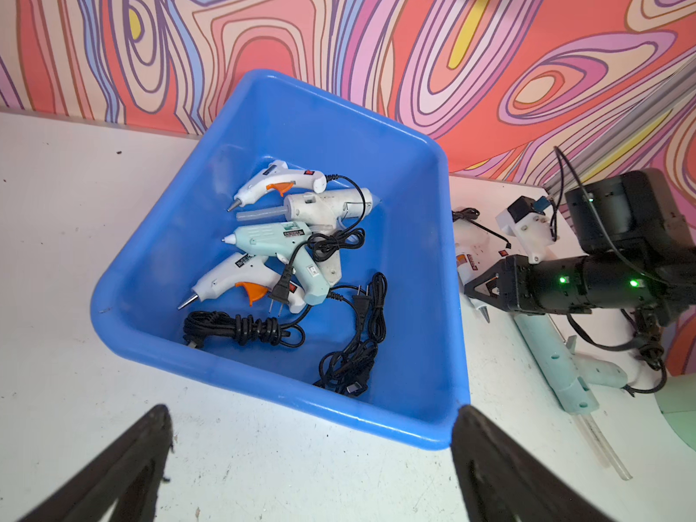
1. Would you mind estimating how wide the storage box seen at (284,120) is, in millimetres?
The span of the storage box seen at (284,120) from edge to edge is 304 millimetres.
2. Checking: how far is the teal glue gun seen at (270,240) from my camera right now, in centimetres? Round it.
From the viewpoint of this photo, the teal glue gun seen at (270,240) is 36 centimetres away.
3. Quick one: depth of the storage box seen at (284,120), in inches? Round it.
The camera is separated from the storage box seen at (284,120) by 18 inches.
